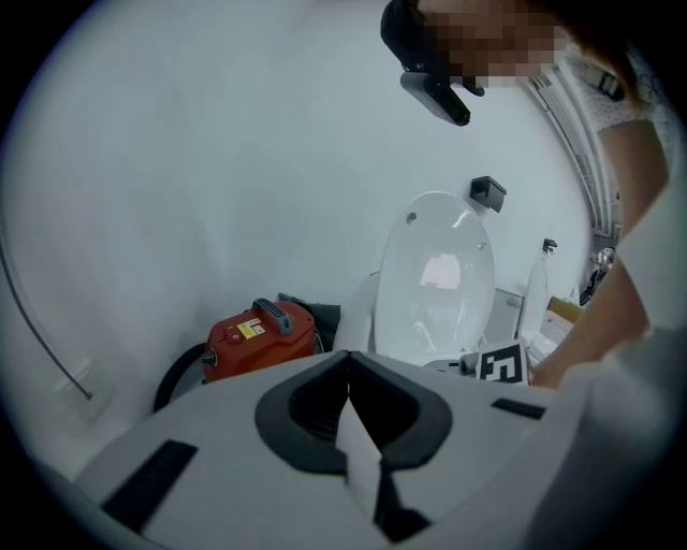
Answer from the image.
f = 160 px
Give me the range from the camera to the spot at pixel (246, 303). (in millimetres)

637 millimeters.

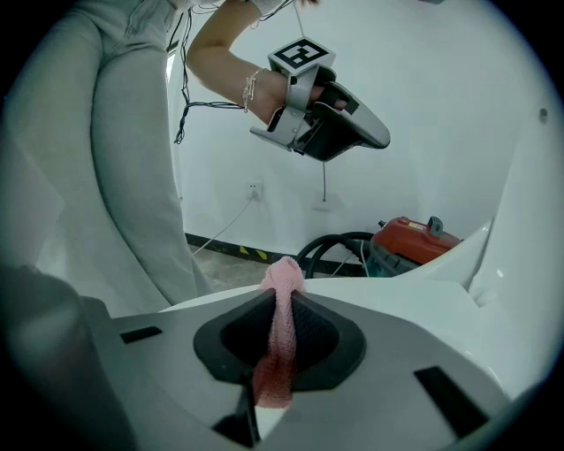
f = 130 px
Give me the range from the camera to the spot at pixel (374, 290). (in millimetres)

118 millimeters.

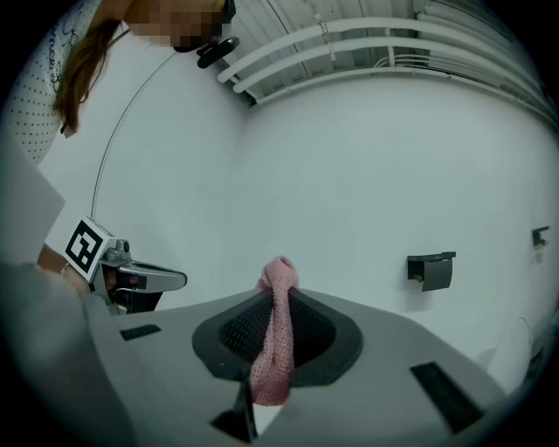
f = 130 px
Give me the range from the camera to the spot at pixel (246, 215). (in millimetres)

868 millimeters.

